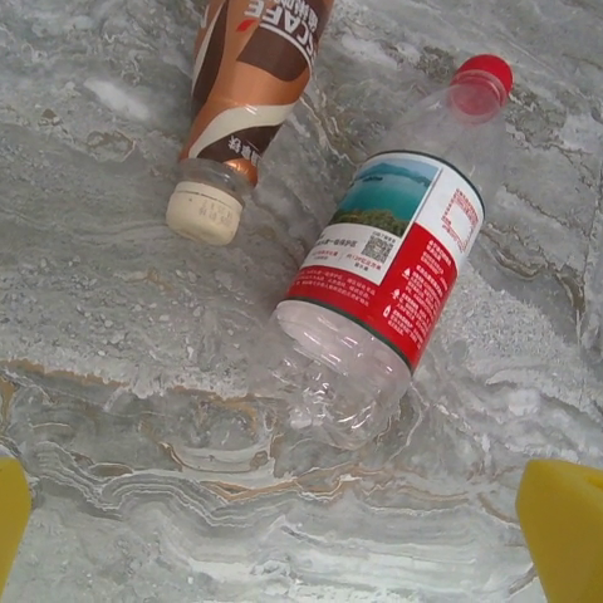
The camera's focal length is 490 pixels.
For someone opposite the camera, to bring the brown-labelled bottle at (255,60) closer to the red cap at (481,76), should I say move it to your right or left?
Left
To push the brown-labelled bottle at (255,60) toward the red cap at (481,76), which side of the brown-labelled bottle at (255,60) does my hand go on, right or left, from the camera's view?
Left
